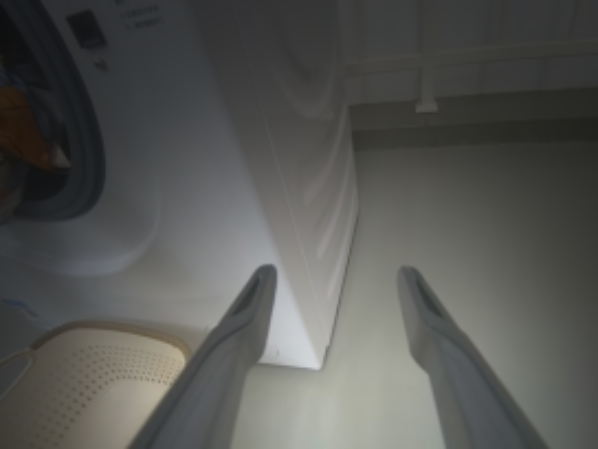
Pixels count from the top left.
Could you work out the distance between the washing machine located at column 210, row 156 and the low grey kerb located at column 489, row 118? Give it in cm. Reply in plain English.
98.6 cm

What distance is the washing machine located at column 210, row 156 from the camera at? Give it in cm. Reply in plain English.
Depth: 25.4 cm.

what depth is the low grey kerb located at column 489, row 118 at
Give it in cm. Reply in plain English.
Roughly 93.0 cm from the viewpoint.

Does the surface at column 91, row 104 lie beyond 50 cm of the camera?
No

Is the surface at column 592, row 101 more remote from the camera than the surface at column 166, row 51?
Yes

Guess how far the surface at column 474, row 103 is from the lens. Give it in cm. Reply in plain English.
Around 105.1 cm.

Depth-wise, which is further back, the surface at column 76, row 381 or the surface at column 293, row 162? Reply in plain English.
The surface at column 76, row 381 is further away.

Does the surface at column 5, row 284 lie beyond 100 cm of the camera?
No

